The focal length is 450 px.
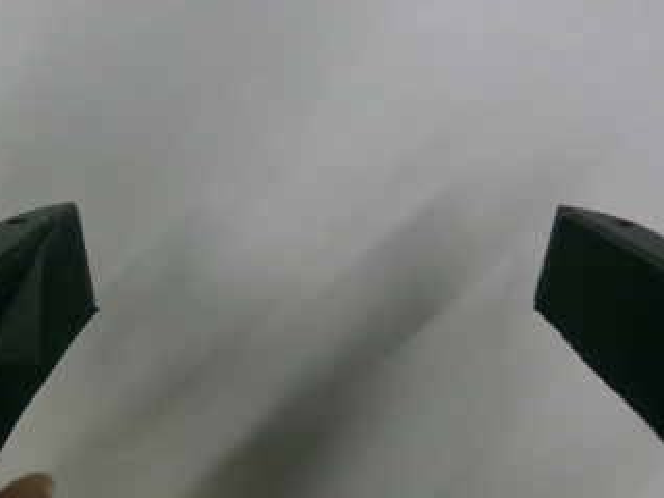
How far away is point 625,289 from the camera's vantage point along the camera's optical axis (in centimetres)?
7.6

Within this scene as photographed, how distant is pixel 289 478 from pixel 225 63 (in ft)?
0.356

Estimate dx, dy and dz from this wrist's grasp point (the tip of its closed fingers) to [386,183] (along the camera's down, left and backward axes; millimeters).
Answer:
(-12, -18, -8)

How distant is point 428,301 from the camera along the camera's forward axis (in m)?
0.120

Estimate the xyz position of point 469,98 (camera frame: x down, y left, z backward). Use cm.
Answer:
(-3.8, -3.4, -11.6)

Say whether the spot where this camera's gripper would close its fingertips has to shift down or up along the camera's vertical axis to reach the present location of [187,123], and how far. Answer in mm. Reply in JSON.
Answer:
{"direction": "up", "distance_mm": 26}

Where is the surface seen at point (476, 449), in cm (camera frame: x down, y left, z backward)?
(5.5, -3.9, -12.6)

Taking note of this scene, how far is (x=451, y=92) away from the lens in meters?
0.116

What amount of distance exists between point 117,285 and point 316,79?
71mm

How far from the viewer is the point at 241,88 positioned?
0.356 ft

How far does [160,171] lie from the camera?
108 mm

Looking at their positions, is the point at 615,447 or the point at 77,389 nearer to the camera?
the point at 77,389

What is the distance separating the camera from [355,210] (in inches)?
4.54

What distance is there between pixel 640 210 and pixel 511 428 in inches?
2.66

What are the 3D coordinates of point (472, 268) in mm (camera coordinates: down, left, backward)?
(5, -36, -121)

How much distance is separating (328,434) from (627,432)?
83 millimetres

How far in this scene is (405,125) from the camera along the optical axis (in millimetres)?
115

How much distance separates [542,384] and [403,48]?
0.315 feet

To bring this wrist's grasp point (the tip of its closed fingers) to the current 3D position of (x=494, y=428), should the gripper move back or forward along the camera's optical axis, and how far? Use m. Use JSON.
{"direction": "forward", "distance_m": 0.019}

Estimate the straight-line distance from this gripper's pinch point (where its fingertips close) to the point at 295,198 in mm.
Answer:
11

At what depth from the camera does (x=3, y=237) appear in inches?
2.58

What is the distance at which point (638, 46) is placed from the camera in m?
0.121

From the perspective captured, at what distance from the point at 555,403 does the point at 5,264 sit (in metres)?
0.133

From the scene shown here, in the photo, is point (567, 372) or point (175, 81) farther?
point (567, 372)
